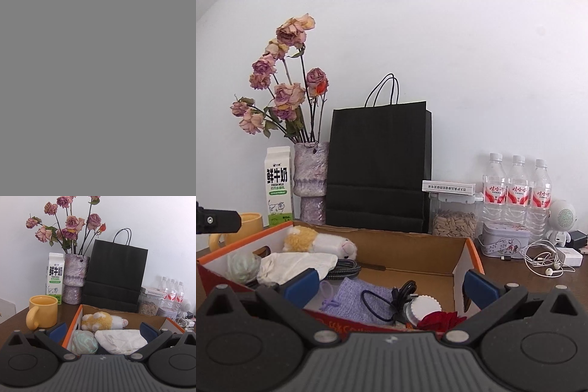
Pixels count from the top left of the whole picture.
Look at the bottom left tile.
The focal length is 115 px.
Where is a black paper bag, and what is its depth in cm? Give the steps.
Pixel: (114, 275)
Endpoints: (89, 262), (143, 274)
Apparent size = √((143 − 89)² + (274 − 262)²) = 55 px
True size ≈ 25.1 cm
Depth = focal length × true size ÷ apparent size = 115 × 25.1 ÷ 55 = 52.5 cm
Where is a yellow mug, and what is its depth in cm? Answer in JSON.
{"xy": [42, 311], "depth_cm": 29.0}
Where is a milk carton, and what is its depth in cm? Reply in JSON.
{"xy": [54, 278], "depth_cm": 46.4}
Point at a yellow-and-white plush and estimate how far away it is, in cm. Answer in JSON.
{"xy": [102, 320], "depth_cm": 29.1}
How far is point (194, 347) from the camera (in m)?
0.053
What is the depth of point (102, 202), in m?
0.520
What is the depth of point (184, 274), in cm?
59.3
